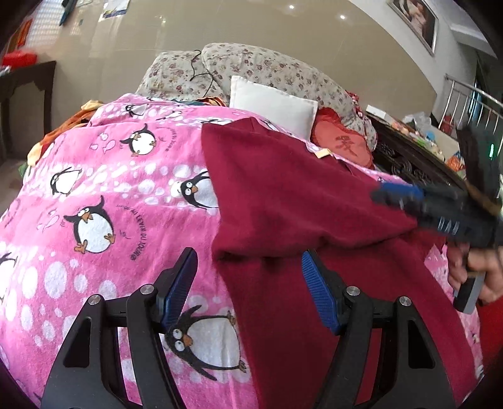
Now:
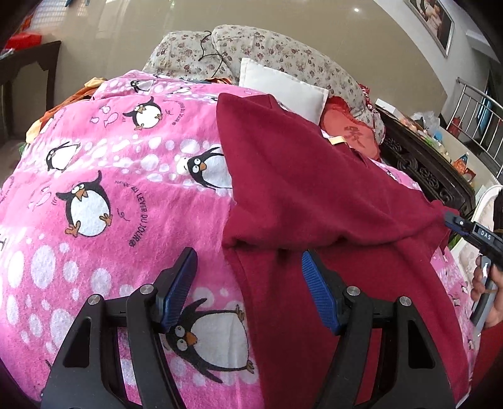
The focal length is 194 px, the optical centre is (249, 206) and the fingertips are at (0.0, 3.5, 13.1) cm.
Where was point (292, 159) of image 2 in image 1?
[275, 176]
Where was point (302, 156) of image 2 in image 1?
[284, 172]
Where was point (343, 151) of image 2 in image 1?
[329, 163]
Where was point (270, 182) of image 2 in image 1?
[253, 197]
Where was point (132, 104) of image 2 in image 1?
[128, 131]
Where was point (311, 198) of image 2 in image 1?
[294, 209]
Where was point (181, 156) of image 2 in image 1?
[174, 181]
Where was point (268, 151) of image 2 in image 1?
[251, 170]
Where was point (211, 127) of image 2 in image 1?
[201, 152]
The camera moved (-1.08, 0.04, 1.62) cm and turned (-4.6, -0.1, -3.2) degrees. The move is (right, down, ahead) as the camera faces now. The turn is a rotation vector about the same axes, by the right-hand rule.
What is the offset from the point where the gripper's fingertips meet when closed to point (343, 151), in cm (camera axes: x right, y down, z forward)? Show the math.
In image 1: (329, 163)
Lens distortion: too large to triangulate
Estimated depth ≈ 26.2 cm
Right of the camera ≈ 14.3 cm
Down from the camera ≈ -8.3 cm
Offset = (right, down, depth) - fingertips = (14.3, -8.3, 26.2) - (0.0, 3.5, 13.1) = (14.3, -11.8, 13.1) cm
If I closed now, would that point be between the fingertips? no
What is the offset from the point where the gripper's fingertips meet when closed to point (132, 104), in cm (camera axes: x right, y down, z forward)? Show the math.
In image 1: (128, 131)
Lens distortion: too large to triangulate
Estimated depth ≈ 17.7 cm
Right of the camera ≈ -13.9 cm
Down from the camera ≈ -12.1 cm
Offset = (right, down, depth) - fingertips = (-13.9, -12.1, 17.7) - (0.0, 3.5, 13.1) = (-13.9, -15.6, 4.6) cm
If I closed now, would that point be between the fingertips? no
